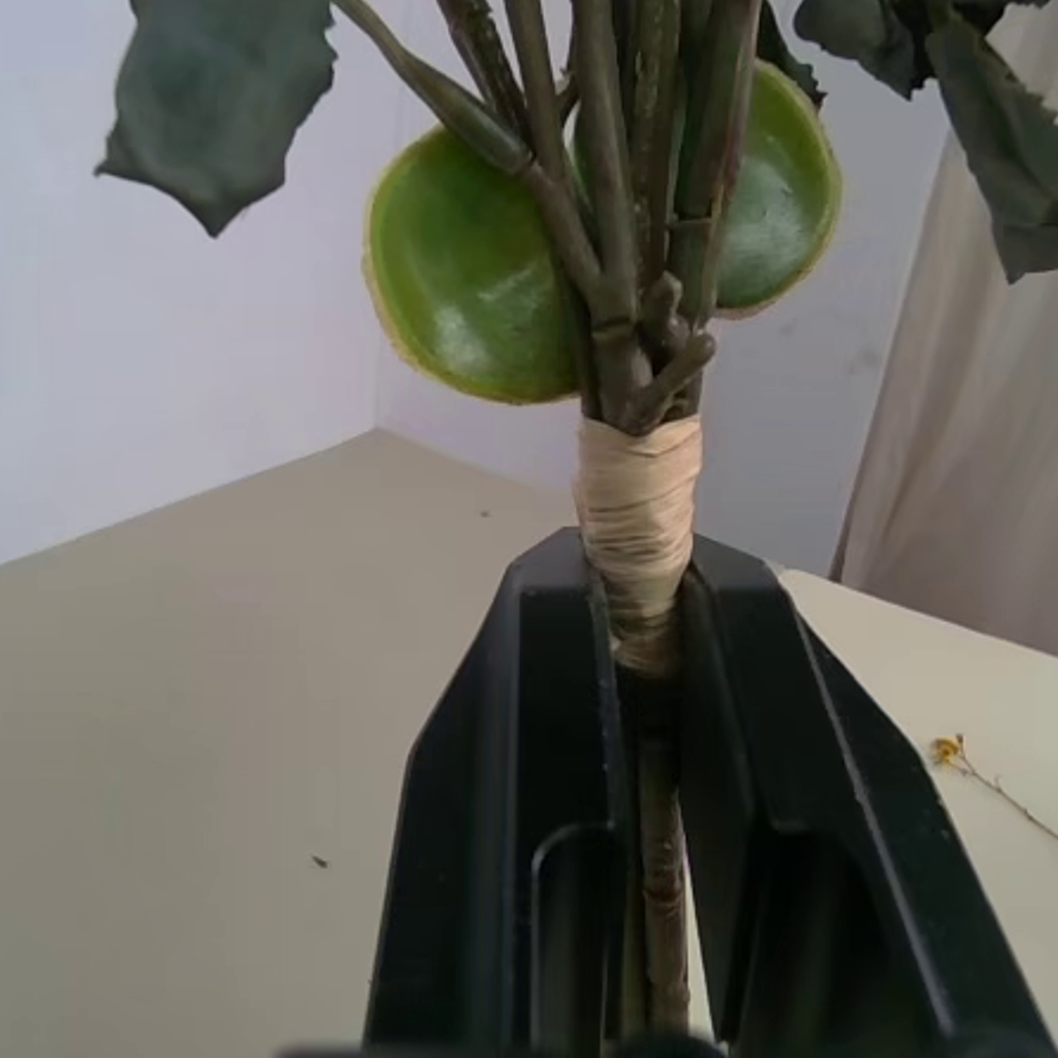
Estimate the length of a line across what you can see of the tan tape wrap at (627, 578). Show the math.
Physical span ≈ 2.0 cm
Opposite edges: (620, 659), (641, 437)
Apparent span = √((641 - 620)² + (659 - 437)²) = 223 px
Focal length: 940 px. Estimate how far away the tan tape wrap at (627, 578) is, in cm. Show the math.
Depth = focal length · physical span / apparent span = 940 · 2.0 / 223 = 8.4 cm
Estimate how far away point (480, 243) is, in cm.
8.1
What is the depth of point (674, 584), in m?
0.084
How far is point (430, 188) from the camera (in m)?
0.082
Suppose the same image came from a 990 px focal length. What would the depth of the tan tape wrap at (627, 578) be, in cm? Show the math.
Depth = focal length · physical span / apparent span = 990 · 2.0 / 223 = 8.9 cm
